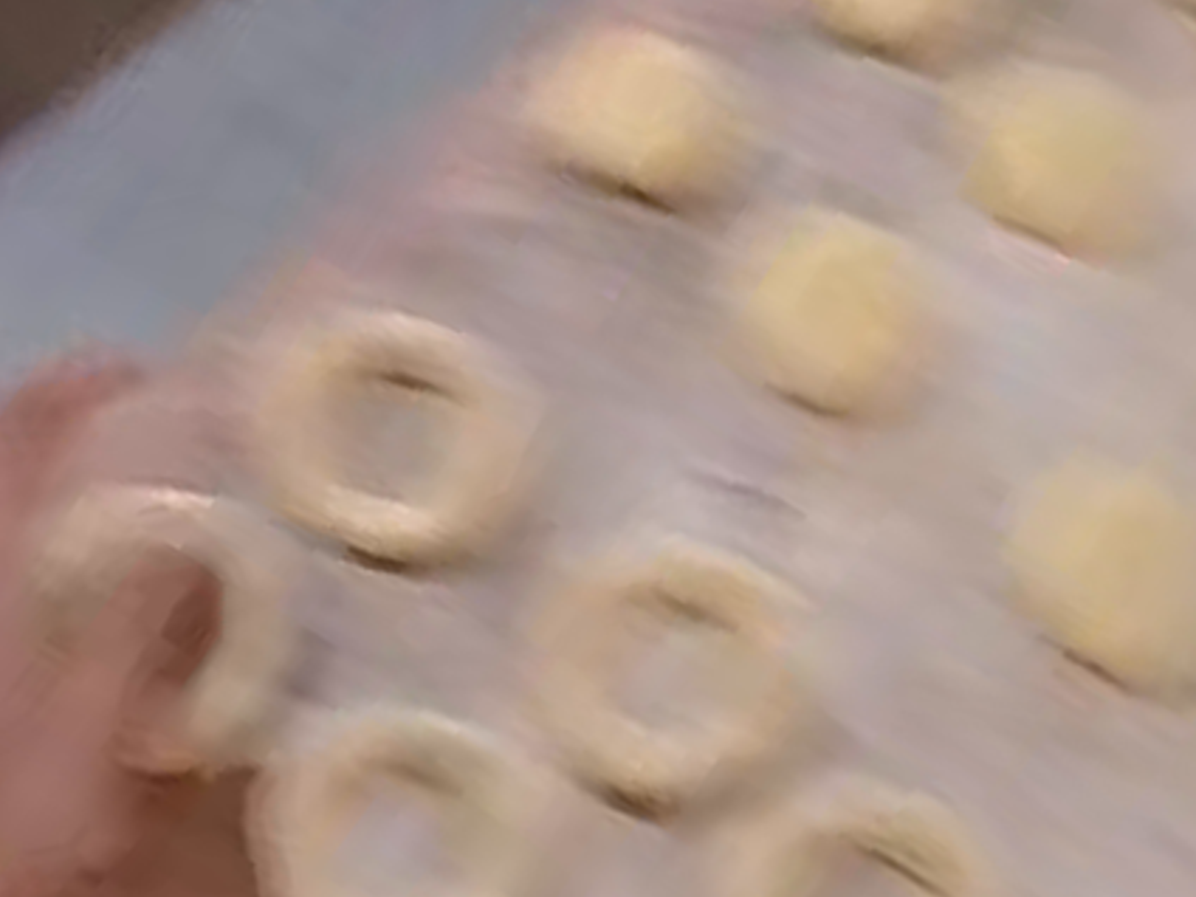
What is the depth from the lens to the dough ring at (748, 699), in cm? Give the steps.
Edges: (530, 676), (810, 676)
Physical size across the line of sight ≈ 7.2 cm
Apparent size = 810 - 530 = 280 px
Focal length ≈ 2140 px
Depth = focal length · physical size / apparent size = 2140 · 7.2 / 280 = 55.0 cm
